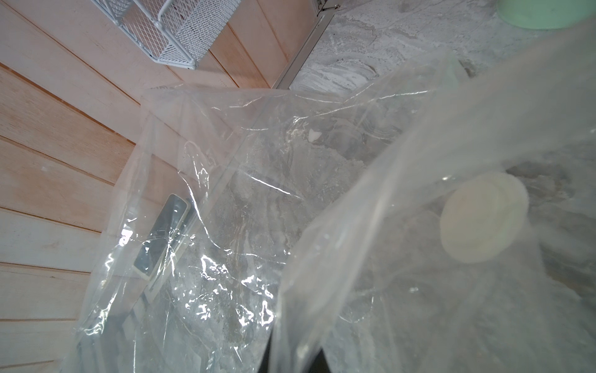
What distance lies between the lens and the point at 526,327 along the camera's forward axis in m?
0.129

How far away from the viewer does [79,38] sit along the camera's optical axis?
24.3 centimetres

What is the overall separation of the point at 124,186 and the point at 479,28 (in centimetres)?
49.0

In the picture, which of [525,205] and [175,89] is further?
[175,89]

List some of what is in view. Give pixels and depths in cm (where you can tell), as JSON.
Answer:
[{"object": "bag", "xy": [225, 226], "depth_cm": 28.2}, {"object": "round white valve cap", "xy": [483, 216]}]

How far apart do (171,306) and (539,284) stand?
35.8 centimetres

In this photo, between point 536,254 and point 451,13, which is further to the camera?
point 451,13

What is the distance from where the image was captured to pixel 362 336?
16.5cm

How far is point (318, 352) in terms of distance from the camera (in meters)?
0.066

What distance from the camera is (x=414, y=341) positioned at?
0.492 feet

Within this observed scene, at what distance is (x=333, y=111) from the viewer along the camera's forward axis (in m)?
0.269

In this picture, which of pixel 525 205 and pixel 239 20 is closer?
pixel 525 205

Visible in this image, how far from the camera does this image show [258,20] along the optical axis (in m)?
0.360

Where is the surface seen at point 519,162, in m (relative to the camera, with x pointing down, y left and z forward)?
(-0.020, -0.173, 0.159)

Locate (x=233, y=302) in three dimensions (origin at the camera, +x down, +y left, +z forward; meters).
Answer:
(0.116, 0.065, 0.232)

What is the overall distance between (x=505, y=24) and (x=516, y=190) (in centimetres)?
16.5

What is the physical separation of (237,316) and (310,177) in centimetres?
16.3

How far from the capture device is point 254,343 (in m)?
0.204
